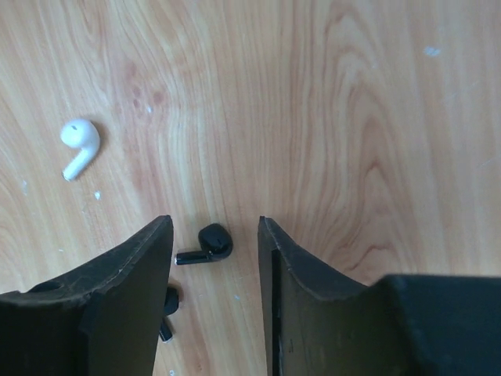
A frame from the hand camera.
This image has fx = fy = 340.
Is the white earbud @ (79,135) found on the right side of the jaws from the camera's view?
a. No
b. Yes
a. No
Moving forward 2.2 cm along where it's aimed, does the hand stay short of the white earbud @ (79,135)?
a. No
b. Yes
b. Yes
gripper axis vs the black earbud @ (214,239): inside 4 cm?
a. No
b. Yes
b. Yes
